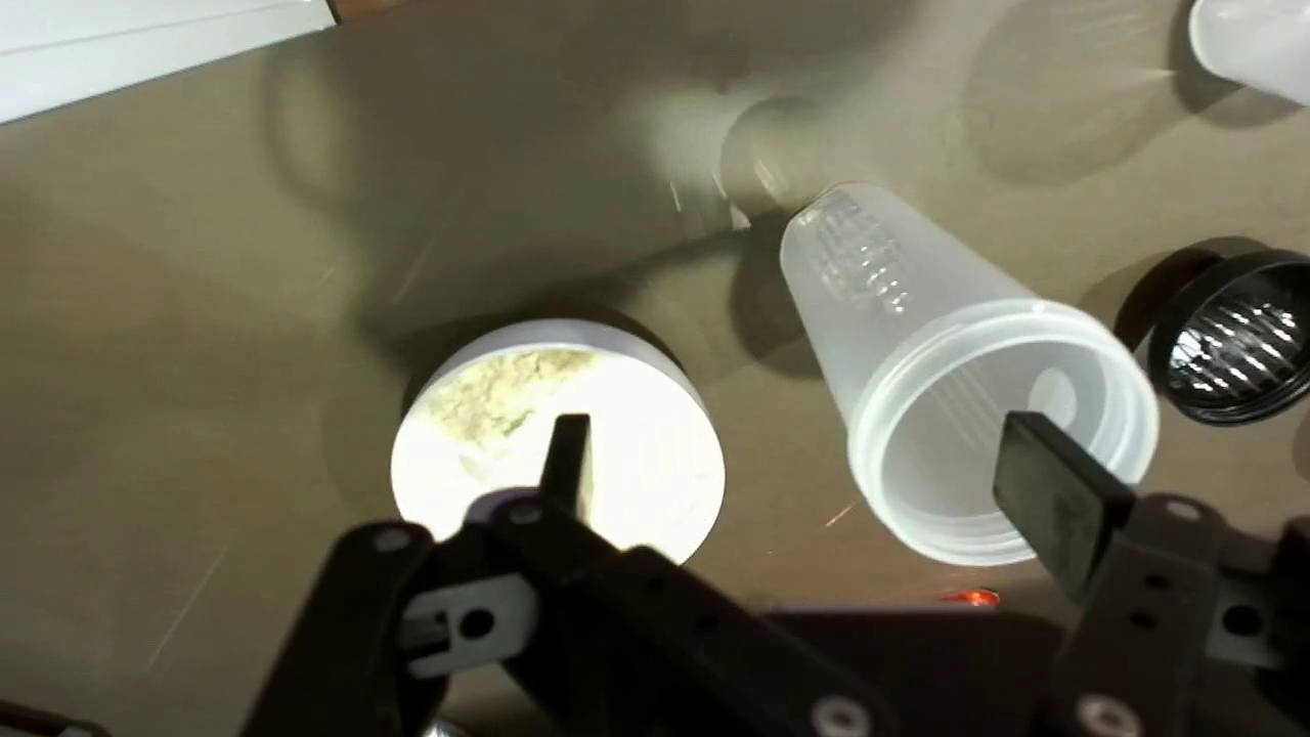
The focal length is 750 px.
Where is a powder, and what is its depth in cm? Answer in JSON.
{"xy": [500, 394], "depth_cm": 35.8}
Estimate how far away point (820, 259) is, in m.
0.329
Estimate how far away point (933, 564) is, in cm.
51.3
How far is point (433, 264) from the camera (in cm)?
38.4
